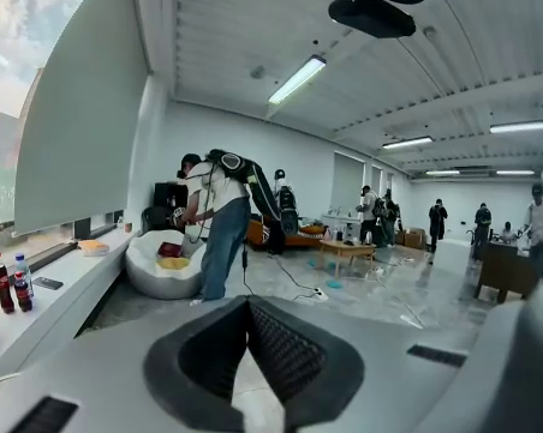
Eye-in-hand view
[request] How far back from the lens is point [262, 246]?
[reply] 3.31 metres
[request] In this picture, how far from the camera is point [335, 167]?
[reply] 4.60 metres
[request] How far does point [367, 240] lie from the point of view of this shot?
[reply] 2.60 metres
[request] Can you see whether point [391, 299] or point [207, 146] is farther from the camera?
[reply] Point [207, 146]
